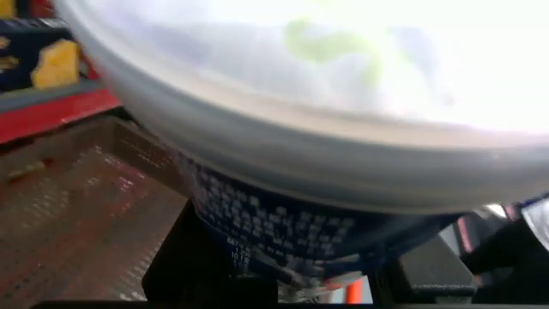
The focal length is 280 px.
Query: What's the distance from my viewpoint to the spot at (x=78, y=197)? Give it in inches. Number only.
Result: 19.2
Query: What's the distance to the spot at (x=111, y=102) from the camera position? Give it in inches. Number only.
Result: 21.2
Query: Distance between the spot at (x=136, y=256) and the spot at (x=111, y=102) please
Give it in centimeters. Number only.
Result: 28.8
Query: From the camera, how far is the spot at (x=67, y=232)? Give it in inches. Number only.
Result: 17.3
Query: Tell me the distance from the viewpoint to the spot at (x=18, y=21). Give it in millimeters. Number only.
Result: 402
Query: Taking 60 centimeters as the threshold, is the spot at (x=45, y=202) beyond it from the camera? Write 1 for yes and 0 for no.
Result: 0
